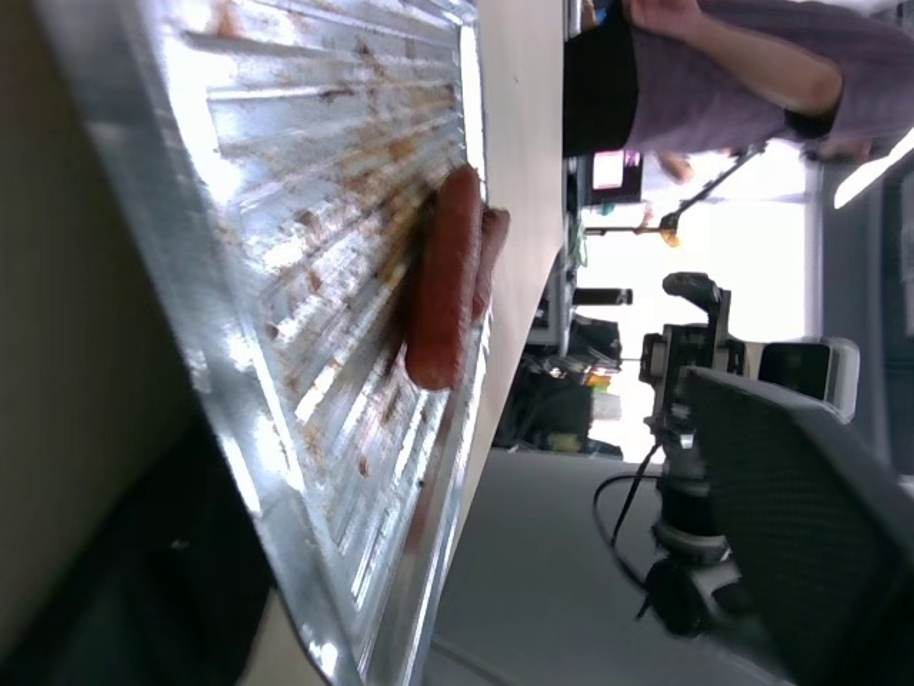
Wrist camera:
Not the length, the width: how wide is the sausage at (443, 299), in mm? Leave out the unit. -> 15
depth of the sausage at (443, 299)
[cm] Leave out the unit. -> 13.8
